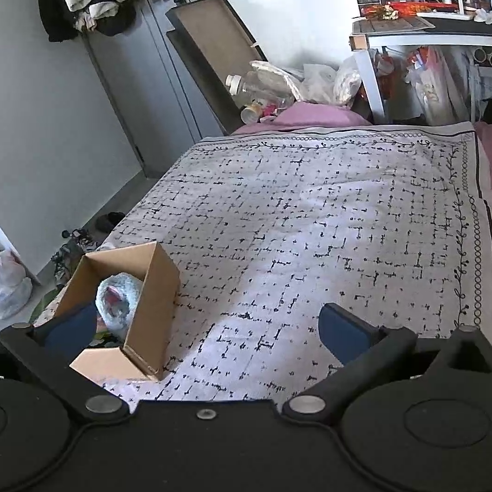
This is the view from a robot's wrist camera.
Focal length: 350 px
How long is the blue plush, measured along its longest visible side?
(A) 0.038 m
(B) 0.008 m
(C) 0.083 m
(D) 0.018 m
C
